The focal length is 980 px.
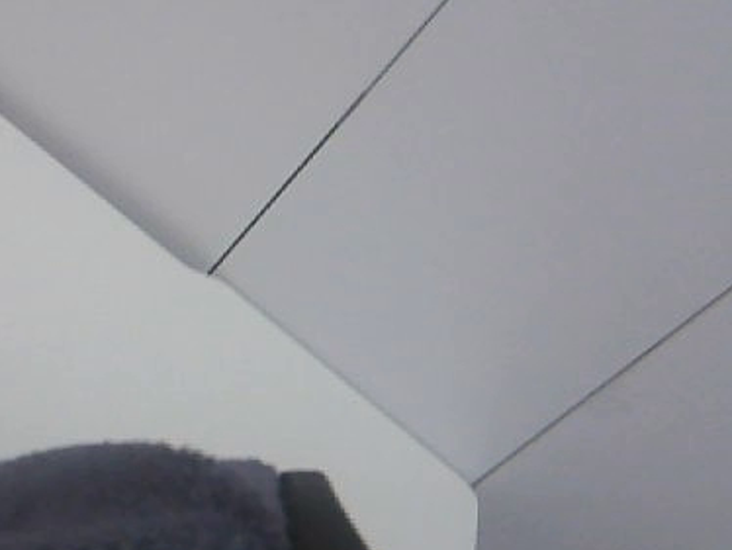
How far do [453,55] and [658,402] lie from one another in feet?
0.957

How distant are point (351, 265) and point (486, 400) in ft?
0.487

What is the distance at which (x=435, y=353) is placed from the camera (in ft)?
2.466

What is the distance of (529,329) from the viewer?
72.1 centimetres

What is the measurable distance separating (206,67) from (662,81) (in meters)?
0.296

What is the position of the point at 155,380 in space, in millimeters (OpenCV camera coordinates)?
(-145, 73, 664)

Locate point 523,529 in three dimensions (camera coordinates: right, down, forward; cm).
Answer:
(12.8, 20.8, 81.8)

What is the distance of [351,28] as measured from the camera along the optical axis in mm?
644

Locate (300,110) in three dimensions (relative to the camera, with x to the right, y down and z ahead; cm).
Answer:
(-4.6, -11.4, 68.0)

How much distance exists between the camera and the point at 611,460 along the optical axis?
763 mm

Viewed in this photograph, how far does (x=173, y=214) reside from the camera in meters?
0.745

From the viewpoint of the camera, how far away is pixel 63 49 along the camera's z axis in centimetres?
69.6

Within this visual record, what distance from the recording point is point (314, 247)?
73.0 cm

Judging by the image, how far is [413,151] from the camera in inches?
26.52

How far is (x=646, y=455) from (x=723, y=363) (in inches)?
3.81

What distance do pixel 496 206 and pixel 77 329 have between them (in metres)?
0.296

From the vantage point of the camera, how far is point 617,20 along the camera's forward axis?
1.989 ft

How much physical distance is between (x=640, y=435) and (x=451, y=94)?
29.3 cm
